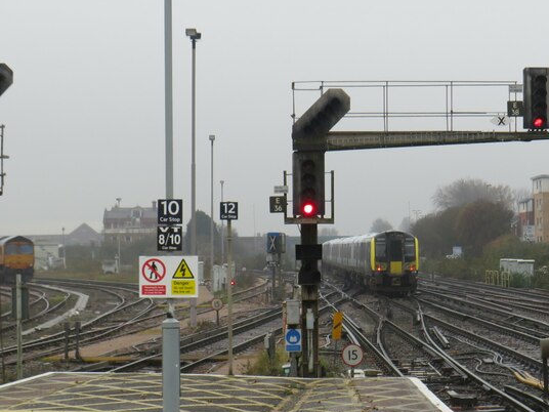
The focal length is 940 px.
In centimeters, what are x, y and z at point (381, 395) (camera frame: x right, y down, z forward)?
(153, 270, 1328)

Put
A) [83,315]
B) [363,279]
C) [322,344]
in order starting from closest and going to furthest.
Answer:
[322,344] < [83,315] < [363,279]

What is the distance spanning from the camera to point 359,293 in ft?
156

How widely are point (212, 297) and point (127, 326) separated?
13.9 meters

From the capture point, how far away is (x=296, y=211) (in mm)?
15383

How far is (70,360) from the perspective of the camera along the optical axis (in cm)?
2114

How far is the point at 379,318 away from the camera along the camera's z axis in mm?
30963

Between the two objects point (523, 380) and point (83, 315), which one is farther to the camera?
point (83, 315)

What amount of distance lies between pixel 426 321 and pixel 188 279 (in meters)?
19.9

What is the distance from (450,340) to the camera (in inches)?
951

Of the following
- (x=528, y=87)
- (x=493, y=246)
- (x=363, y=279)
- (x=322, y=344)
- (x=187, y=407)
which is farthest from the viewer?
(x=493, y=246)

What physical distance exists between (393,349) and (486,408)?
29.4 ft

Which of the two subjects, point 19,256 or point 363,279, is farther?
point 19,256

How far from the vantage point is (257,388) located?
14.1 m

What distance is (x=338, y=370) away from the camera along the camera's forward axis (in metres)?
18.4

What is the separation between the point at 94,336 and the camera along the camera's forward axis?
28.0 metres

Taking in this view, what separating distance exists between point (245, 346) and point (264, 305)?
16.7 metres

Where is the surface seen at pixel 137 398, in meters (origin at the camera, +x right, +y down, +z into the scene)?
(-1.85, 2.61, 12.91)

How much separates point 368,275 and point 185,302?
27.1 feet

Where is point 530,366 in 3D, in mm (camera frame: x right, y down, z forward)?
(5217, 3281, 18727)

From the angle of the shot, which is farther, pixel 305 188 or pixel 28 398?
pixel 305 188

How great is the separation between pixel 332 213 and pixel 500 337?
1073cm

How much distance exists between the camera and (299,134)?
15.5m
